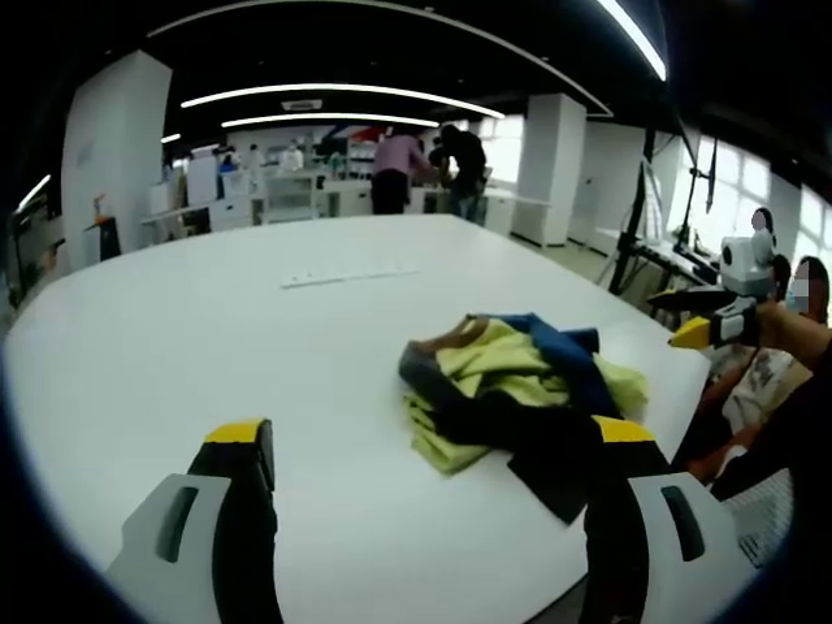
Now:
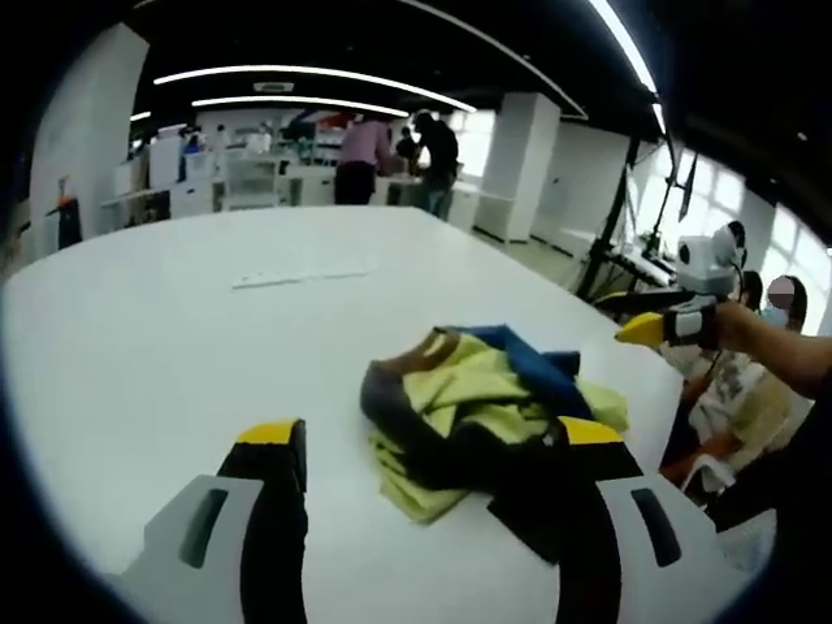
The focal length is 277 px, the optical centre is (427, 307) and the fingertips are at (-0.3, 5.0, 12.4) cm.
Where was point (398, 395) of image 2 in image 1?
[431, 365]
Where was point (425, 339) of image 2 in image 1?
[458, 325]
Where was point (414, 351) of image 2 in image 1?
[448, 334]
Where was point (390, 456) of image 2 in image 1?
[422, 414]
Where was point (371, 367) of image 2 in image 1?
[408, 345]
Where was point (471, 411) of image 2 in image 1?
[495, 380]
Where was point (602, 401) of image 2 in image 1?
[620, 375]
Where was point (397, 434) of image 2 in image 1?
[429, 395]
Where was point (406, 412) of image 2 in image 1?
[438, 378]
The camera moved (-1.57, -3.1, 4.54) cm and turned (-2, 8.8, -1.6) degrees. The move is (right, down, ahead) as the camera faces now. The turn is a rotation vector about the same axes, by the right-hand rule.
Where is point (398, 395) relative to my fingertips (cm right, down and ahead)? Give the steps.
In image 1: (431, 365)
Lens distortion: too large to triangulate
Depth by eye ≈ 24.1 cm
Right of the camera ≈ -2.6 cm
Down from the camera ≈ 8.0 cm
Offset = (right, down, depth) - fingertips = (-2.6, 8.0, 24.1) - (-0.3, 5.0, 12.4) = (-2.3, 3.0, 11.7) cm
If I closed now, would that point be between the fingertips? no
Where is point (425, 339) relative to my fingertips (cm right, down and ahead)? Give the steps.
In image 1: (458, 325)
Lens distortion: small
Corrected for the turn = (458, 325) rotated by (2, -8.8, 1.6) degrees = (415, 315)
Disparity in y = 315 - 339 = -24 px
Pixels from centre = 315 - 307 = 8 px
Depth = (focal length * move down - pixels from centre * move ahead) / disparity = (277 * (-3.1) - 8 * 4.54) / (-24) = (-858.7 - 36.32) / (-24) = -895.02 / (-24) = 37.3 cm
Right of the camera = (x - centre x) * depth / focal length = (425 - 427) * 37.3 / 277 = -0.3 cm
Down from the camera = (y - centre y) * depth / focal length = (339 - 307) * 37.3 / 277 = 4.3 cm
Offset = (right, down, depth) - fingertips = (-0.3, 4.3, 37.3) - (-0.3, 5.0, 12.4) = (0.0, -0.7, 24.9) cm
If I closed now, would that point be between the fingertips? no
